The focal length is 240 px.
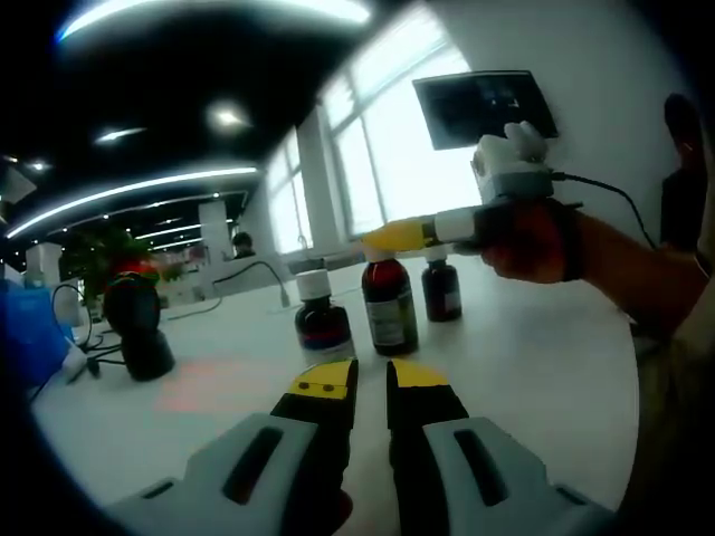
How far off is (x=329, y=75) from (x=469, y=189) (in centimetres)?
232.2

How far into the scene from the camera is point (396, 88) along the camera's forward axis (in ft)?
5.289

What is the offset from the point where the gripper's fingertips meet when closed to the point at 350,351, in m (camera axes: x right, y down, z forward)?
(-0.011, 0.029, 0.072)

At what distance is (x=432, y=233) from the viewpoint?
197 millimetres

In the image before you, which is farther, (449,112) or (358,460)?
(449,112)

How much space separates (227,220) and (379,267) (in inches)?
209.03

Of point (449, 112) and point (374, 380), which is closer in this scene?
point (374, 380)

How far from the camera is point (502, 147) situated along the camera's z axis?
0.174 meters

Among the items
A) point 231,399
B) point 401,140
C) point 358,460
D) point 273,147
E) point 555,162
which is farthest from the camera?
point 273,147

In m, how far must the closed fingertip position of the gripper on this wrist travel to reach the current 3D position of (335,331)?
0.066

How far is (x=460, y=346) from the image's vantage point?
20.7 cm

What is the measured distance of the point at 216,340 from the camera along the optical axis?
33.3cm

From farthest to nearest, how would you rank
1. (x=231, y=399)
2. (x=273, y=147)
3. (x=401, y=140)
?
(x=273, y=147), (x=401, y=140), (x=231, y=399)

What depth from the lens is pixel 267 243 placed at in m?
4.783

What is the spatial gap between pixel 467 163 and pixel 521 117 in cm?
61.8

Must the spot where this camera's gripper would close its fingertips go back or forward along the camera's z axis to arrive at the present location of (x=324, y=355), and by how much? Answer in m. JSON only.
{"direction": "forward", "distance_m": 0.056}

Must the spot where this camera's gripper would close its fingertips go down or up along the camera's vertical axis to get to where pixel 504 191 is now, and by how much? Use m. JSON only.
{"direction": "up", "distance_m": 0.110}

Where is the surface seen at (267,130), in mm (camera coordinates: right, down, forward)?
(-1604, -2137, 3218)

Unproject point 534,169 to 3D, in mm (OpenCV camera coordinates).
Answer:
(149, -80, 158)

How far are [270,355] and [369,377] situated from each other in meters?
0.136

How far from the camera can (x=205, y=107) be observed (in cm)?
196.1

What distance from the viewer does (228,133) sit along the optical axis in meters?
2.752

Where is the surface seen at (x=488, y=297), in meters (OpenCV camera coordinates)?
(0.187, 0.056, 0.321)

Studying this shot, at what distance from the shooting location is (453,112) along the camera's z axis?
815 mm

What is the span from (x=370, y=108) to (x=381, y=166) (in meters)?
0.612

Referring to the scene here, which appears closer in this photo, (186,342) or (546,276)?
(546,276)

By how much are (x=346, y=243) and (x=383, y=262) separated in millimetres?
2382
